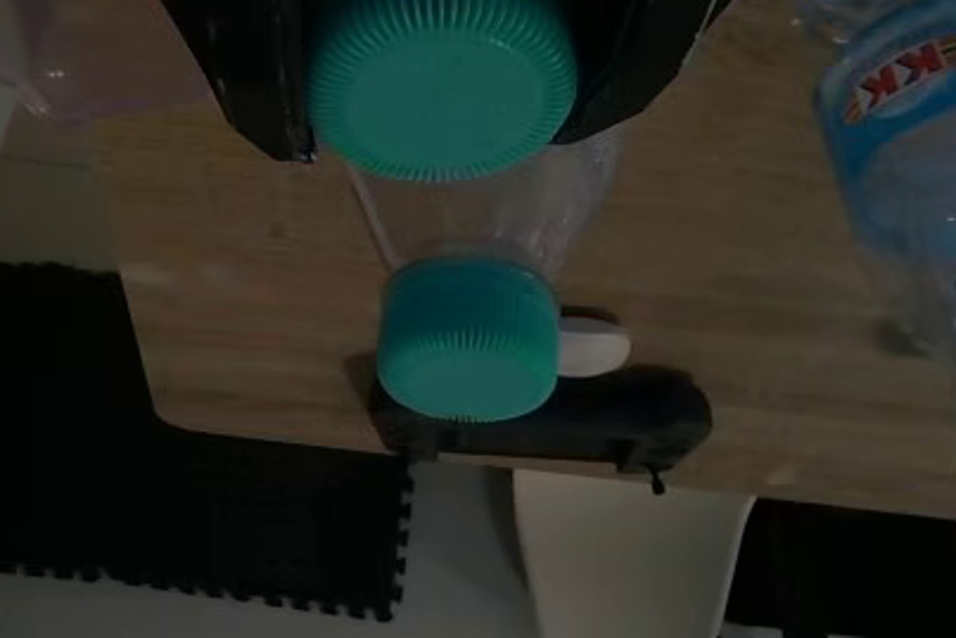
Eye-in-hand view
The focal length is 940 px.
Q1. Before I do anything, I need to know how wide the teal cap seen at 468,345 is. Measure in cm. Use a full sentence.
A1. The breadth of the teal cap seen at 468,345 is about 2.7 cm.

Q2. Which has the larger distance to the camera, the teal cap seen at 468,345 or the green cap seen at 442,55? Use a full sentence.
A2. Of the teal cap seen at 468,345 and the green cap seen at 442,55, the one sitting further away is the teal cap.

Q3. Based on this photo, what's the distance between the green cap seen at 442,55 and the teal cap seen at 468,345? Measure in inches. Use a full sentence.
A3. Measured in 3D, the distance from the green cap seen at 442,55 to the teal cap seen at 468,345 is 2.6 in.

